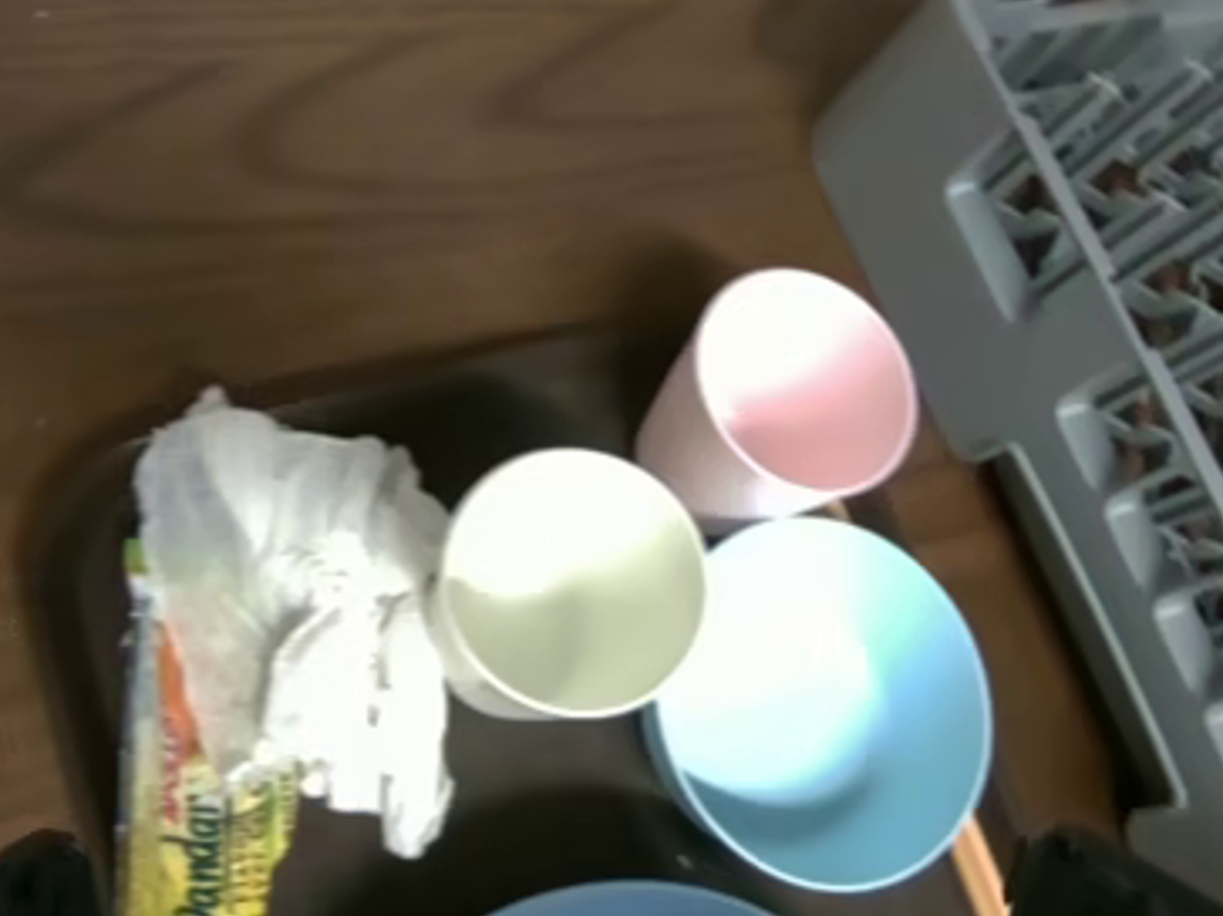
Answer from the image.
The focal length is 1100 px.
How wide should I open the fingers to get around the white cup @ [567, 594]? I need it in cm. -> That'd be about 7.6 centimetres.
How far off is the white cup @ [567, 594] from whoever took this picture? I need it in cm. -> Close to 31.5 centimetres.
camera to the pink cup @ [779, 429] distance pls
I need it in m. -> 0.386 metres from the camera.
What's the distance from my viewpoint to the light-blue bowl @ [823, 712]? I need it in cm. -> Depth: 39.6 centimetres.
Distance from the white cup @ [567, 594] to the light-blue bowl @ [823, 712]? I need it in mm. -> Estimated: 133 millimetres.
